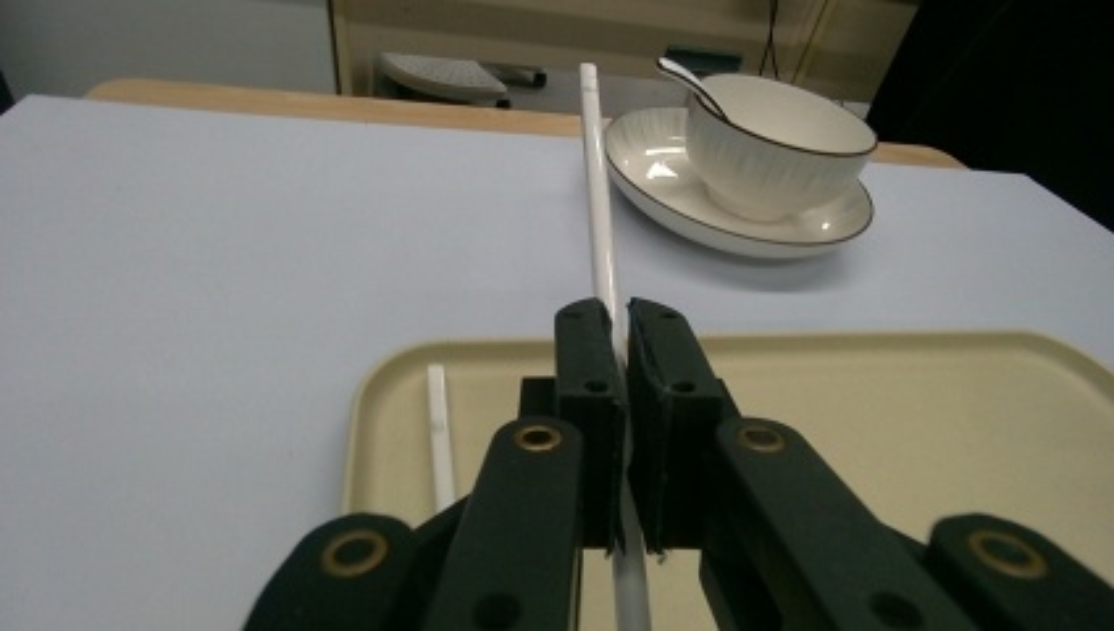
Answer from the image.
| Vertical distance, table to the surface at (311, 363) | 0 mm |
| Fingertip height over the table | 106 mm |
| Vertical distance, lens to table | 182 mm |
